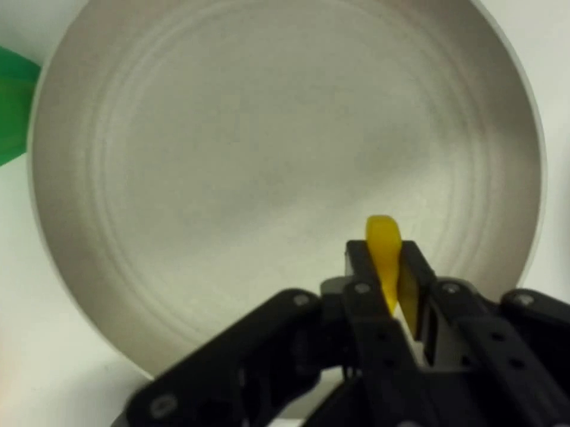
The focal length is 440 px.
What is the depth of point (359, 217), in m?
0.240
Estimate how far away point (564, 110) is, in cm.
21.7
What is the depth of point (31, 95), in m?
0.214
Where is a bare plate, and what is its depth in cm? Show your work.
Pixel: (250, 122)
Edges: (33, 187), (541, 187)
Apparent size = 541 - 33 = 508 px
Physical size ≈ 25.5 cm
Depth = focal length · physical size / apparent size = 440 · 25.5 / 508 = 22.1 cm
